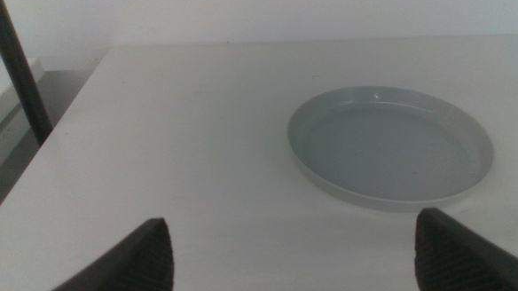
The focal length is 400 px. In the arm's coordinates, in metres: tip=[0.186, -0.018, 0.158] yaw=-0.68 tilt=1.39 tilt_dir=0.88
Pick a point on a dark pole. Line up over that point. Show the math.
Dark pole: at (21, 68)
Spot straight below the gripper: below the image
Gap right in the image ≈ -0.247 m
Gap up in the image ≈ 0.274 m
Image right, in the arm's axes = (cos(yaw), sin(yaw)) = (cos(-0.68), sin(-0.68)) = (0.778, -0.629)
Image up, in the arm's axes = (-sin(yaw), cos(yaw)) = (0.629, 0.778)
Move = gap right × image right + gap up × image up = -0.247 × (0.778, -0.629) + 0.274 × (0.629, 0.778) = (-0.020, 0.369) m
Target = tip + move = (0.186, -0.018) + (-0.020, 0.369) = (0.166, 0.351) m
Distance to move = √((-0.020)² + 0.369²) = 0.370 m
Already lined up (within 0.02 m)? 0.370 ≥ 0.02, so no
